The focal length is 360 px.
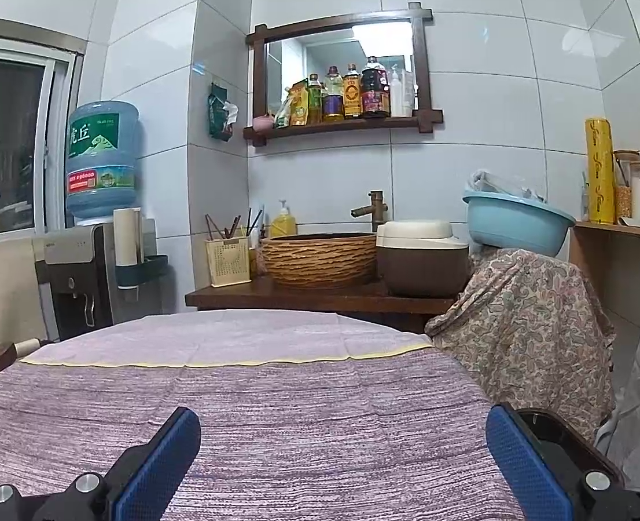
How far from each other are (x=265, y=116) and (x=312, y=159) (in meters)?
0.253

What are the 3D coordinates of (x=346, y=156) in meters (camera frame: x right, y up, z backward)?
(0.095, 0.394, -1.309)

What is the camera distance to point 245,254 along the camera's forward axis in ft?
3.832

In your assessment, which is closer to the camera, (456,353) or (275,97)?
(456,353)

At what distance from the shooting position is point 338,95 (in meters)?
1.213

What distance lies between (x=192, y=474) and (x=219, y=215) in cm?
107.1

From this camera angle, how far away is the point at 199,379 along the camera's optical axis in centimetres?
44.0

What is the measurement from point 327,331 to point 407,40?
3.930 feet

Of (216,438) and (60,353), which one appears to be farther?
(60,353)

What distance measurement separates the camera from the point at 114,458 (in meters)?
0.261

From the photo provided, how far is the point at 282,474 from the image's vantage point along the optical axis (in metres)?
0.256

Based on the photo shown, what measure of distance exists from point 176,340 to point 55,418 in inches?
11.32

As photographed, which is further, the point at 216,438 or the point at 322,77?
the point at 322,77

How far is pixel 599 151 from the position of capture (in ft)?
2.753

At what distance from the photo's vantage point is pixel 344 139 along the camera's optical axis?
1302 millimetres

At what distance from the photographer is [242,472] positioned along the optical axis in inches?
10.21

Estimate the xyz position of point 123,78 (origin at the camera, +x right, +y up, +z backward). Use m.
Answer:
(-0.772, 0.736, -1.109)

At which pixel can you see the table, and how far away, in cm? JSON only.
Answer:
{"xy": [284, 410], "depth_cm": 36.4}
